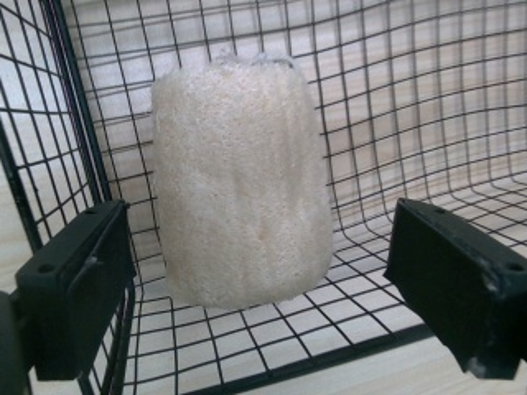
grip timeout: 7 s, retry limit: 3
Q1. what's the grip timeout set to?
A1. The grip timeout is set to 7 s.

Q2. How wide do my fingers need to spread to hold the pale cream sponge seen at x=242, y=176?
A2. Around 6.0 centimetres, I'd say.

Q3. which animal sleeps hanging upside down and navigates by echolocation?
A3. That's a bat, many species of which use echolocation.

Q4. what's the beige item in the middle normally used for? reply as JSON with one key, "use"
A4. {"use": "scrubbing and washing"}

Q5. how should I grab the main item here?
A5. Close gently across its left and right sides, and lift it straight up so it doesn't snag.

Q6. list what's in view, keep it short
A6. loofah sponge, black wire basket, two black gripper fingers, pale wood-look surface

